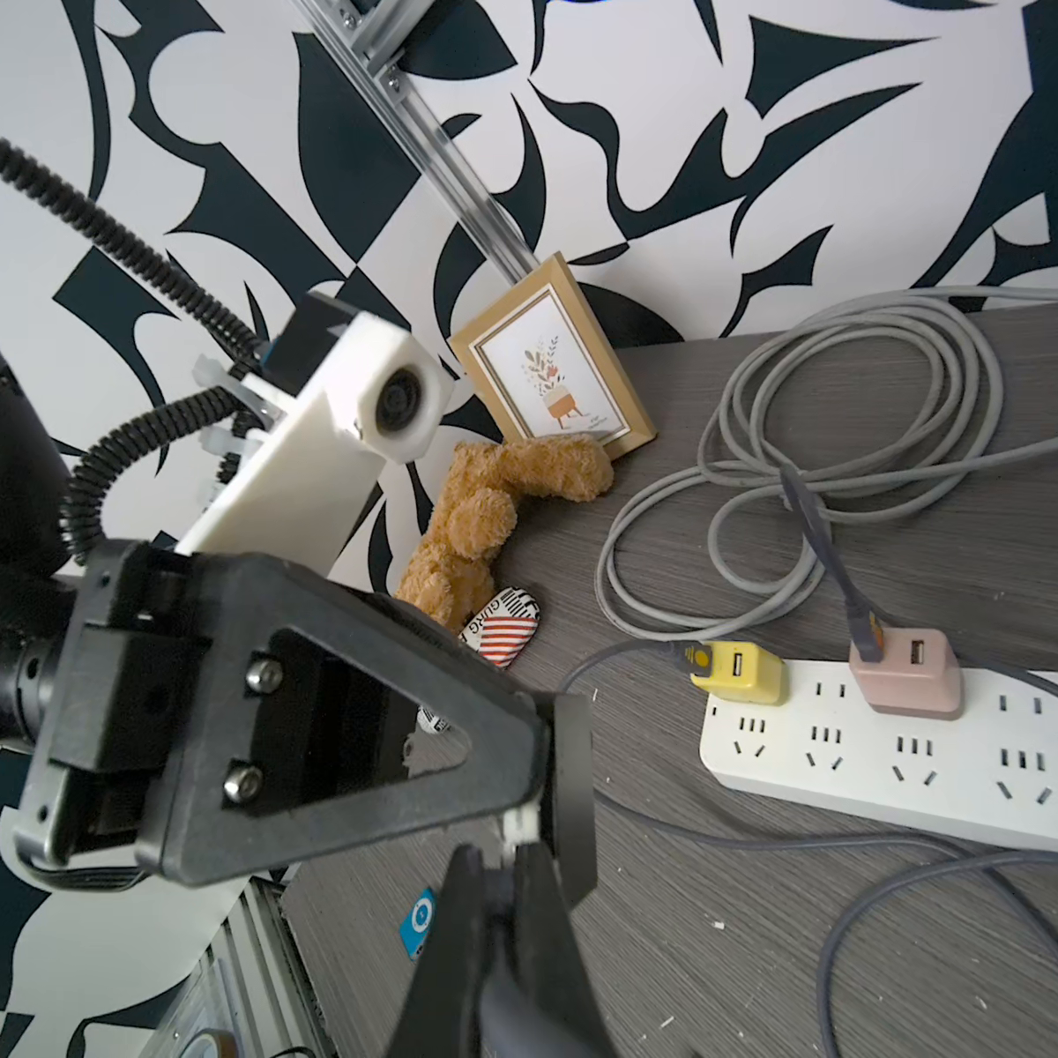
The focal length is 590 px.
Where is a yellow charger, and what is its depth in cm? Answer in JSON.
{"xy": [733, 670], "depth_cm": 33.7}
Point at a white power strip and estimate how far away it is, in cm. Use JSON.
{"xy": [1009, 777], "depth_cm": 27.4}
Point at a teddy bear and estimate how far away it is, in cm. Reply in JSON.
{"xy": [556, 465], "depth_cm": 59.3}
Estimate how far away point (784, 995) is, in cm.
30.4
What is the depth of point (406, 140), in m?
0.64
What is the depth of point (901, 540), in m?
0.39
